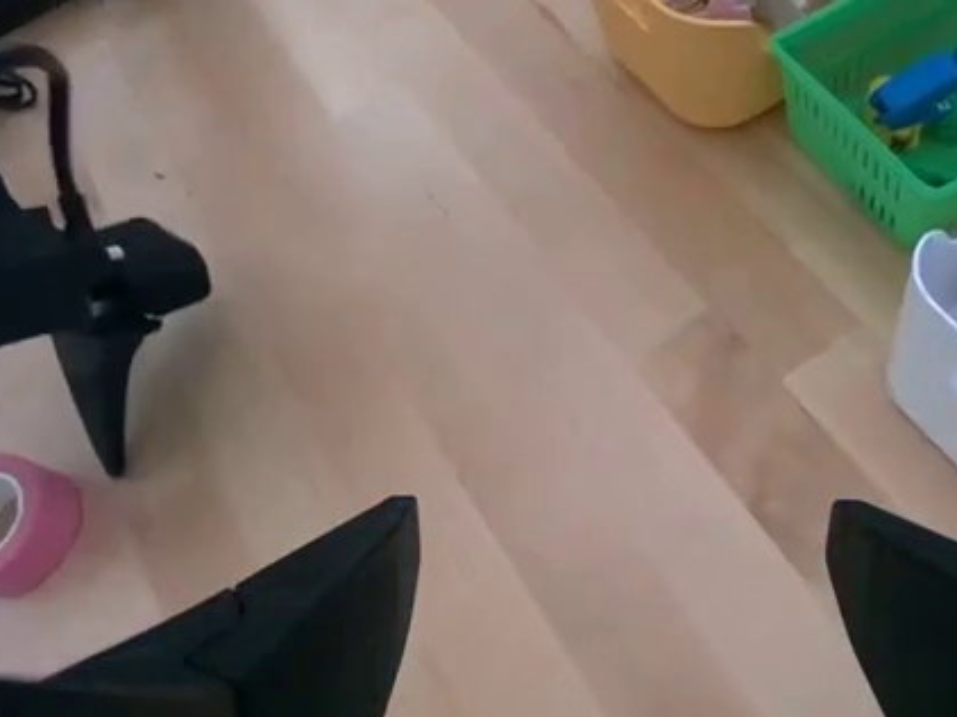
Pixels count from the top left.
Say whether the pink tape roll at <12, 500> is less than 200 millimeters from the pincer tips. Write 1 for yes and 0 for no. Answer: 0
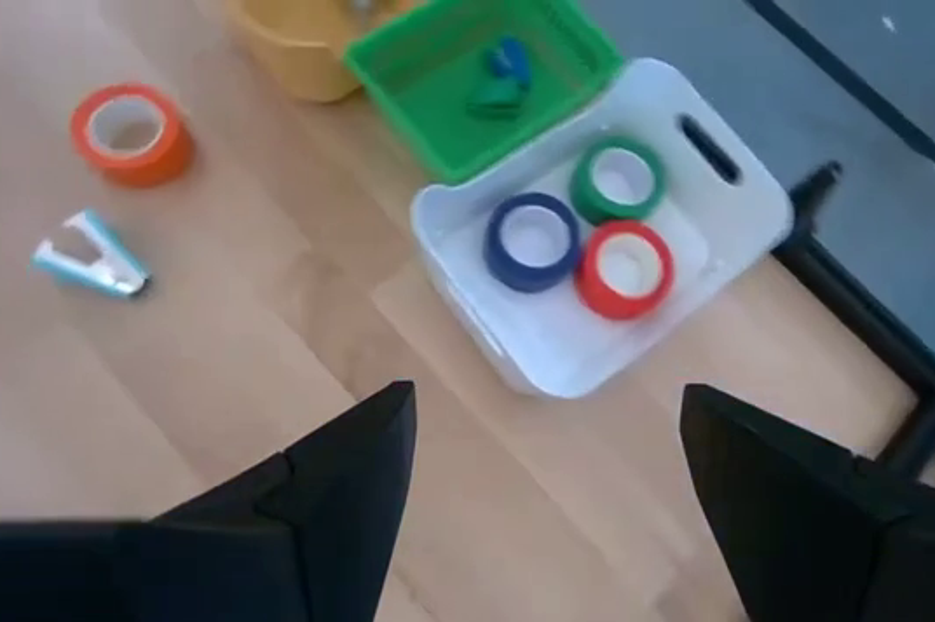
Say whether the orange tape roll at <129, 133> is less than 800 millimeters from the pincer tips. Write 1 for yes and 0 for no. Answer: 1
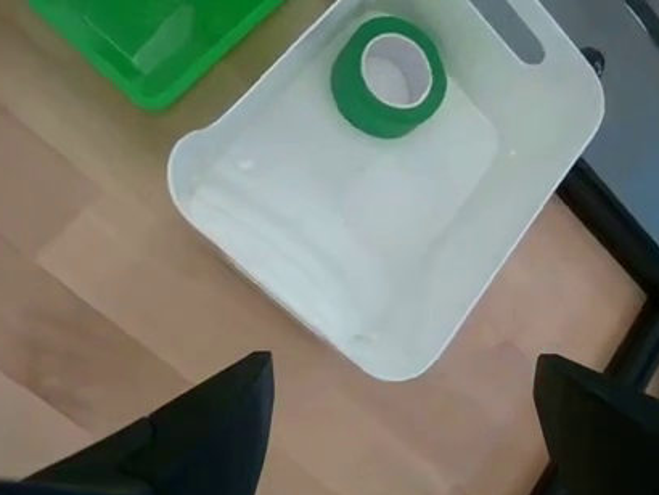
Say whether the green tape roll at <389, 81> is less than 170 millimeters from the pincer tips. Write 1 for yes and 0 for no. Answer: 0
